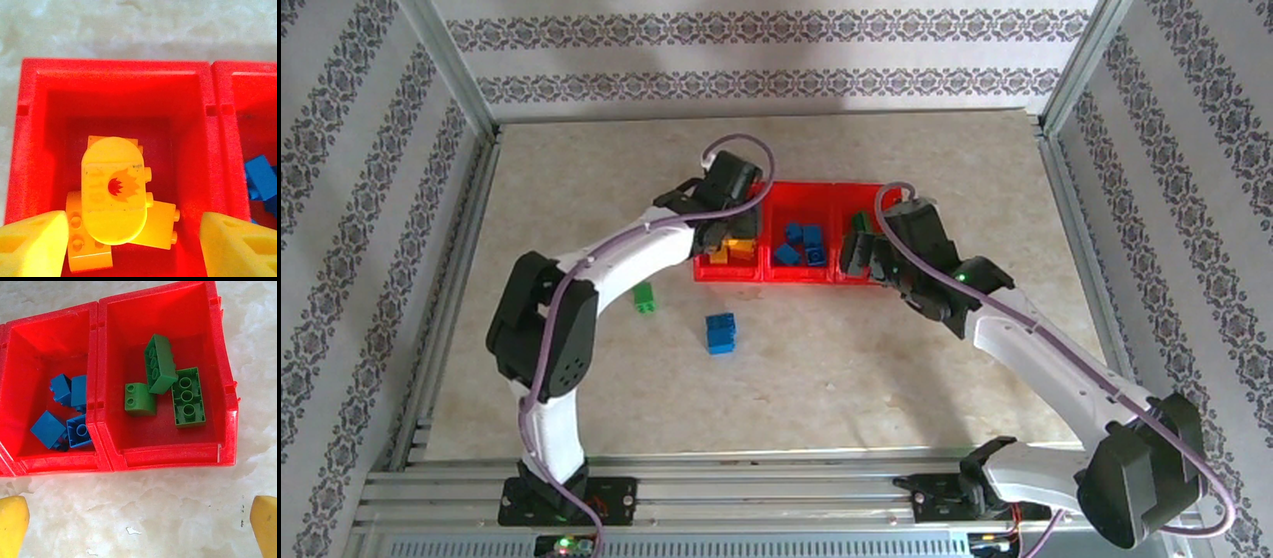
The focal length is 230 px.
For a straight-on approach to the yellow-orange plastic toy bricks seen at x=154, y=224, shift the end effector 15 millimeters right and 54 millimeters down.
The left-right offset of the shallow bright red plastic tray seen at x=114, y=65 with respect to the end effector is 12 millimeters left.
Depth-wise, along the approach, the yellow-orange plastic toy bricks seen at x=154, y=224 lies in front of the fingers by 50 millimeters.
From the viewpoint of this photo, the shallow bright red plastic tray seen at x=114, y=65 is 142 millimeters away.
